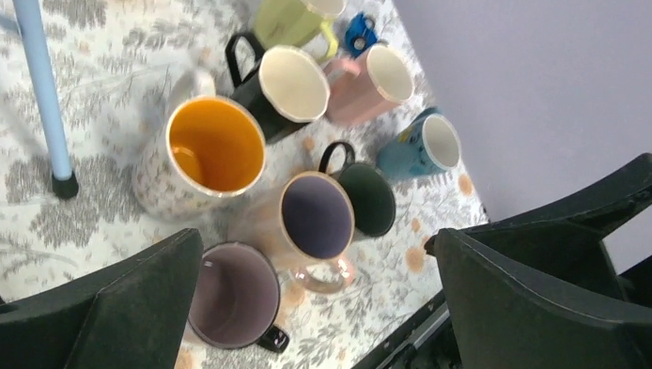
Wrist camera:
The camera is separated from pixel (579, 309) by 3 in.
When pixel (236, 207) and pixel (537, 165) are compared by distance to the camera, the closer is pixel (236, 207).
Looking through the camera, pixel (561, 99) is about 27 in away.
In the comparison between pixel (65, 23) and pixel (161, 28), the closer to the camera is pixel (65, 23).
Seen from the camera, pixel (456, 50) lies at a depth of 31 in.
